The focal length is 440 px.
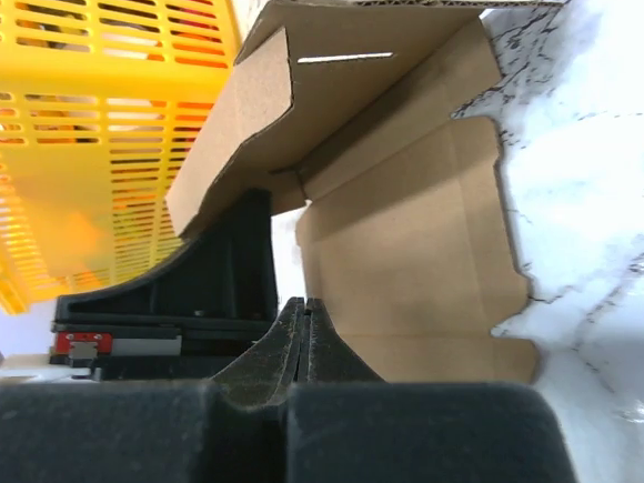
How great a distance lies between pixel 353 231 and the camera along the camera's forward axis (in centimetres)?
23.6

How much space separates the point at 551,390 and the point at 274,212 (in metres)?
0.18

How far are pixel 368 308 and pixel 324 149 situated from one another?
0.296ft

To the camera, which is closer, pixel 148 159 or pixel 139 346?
pixel 139 346

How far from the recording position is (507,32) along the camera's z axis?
14.1 cm

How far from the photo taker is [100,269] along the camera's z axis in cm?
54.9

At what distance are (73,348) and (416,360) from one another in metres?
0.14

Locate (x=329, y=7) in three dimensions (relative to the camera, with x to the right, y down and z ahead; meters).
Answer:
(0.002, -0.061, 0.114)

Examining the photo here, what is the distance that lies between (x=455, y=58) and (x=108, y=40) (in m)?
0.26

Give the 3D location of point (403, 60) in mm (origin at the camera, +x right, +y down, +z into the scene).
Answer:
(31, -69, 166)

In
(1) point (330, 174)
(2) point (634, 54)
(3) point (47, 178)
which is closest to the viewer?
(2) point (634, 54)

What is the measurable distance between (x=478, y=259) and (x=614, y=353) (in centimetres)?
5.4

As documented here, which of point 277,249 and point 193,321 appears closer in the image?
point 193,321

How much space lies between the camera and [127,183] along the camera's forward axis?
0.41m

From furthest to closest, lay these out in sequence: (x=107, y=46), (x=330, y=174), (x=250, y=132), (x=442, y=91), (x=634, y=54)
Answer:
(x=107, y=46), (x=330, y=174), (x=442, y=91), (x=250, y=132), (x=634, y=54)

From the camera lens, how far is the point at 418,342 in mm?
193

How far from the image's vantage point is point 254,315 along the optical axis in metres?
0.23

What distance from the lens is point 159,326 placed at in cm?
18.9

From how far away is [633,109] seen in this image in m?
0.11

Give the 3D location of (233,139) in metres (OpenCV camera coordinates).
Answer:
(-0.030, -0.035, 0.150)

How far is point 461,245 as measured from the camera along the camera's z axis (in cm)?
16.5

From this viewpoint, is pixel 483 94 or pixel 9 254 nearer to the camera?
pixel 483 94

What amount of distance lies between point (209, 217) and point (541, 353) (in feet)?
0.53
